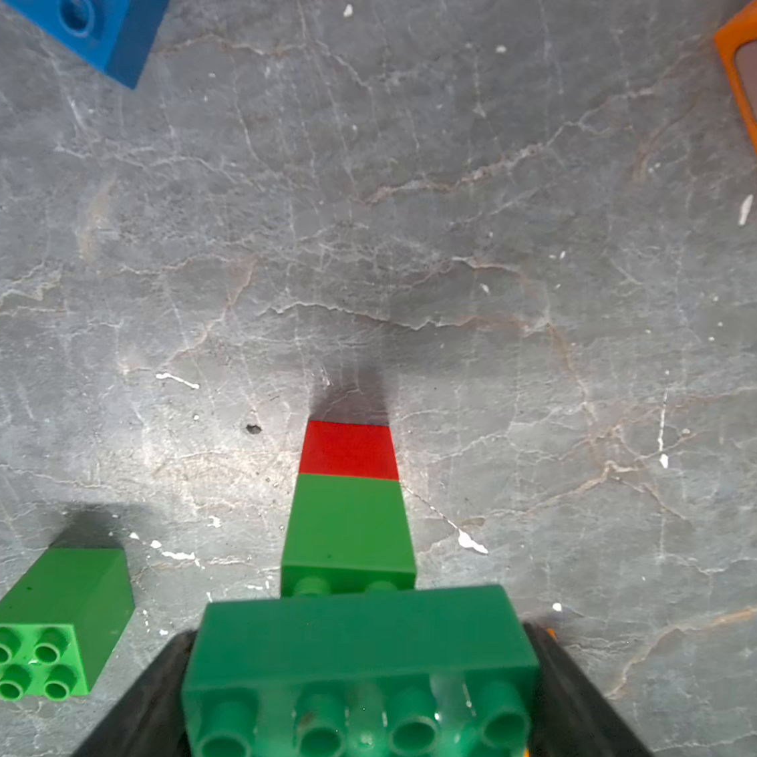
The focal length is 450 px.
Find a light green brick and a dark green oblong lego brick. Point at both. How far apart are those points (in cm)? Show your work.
Light green brick: at (349, 527), depth: about 11.9 cm
Dark green oblong lego brick: at (362, 693), depth: about 7.7 cm
Offset across the image: about 1.6 cm
Depth offset = 11.9 - 7.7 = 4.2 cm
Total distance = sqrt(offset across the image^2 + depth offset^2) = sqrt(1.6^2 + 4.2^2) = 4.5 cm
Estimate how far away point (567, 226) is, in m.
0.153
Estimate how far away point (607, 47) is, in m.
0.136
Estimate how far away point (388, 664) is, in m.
0.078
